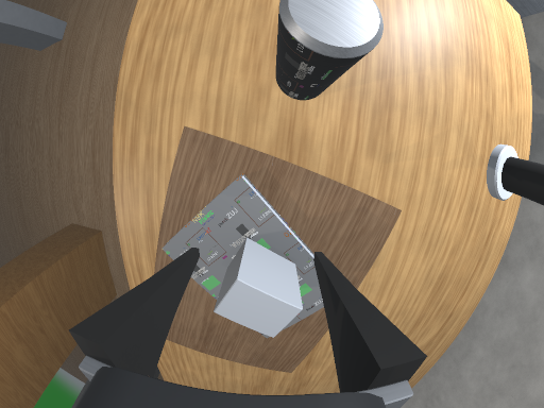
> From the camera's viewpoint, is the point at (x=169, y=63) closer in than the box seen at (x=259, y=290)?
no
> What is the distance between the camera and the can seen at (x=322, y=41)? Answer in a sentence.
By my estimate, the can seen at (x=322, y=41) is 7.8 cm from the camera.
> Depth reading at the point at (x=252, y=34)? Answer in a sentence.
By my estimate, the point at (x=252, y=34) is 18.5 cm from the camera.
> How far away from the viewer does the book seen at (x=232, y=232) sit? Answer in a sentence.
Relative to the camera, the book seen at (x=232, y=232) sits at a depth of 22.7 cm.
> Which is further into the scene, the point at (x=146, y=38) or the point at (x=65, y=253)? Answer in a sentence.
Of the point at (x=146, y=38) and the point at (x=65, y=253), the more remote from the camera is the point at (x=65, y=253).
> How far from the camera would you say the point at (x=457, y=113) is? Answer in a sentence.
The point at (x=457, y=113) is at a depth of 20.3 cm.
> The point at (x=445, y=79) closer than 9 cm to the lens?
no
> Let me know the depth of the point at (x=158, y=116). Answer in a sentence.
Looking through the camera, the point at (x=158, y=116) is about 21.0 cm away.
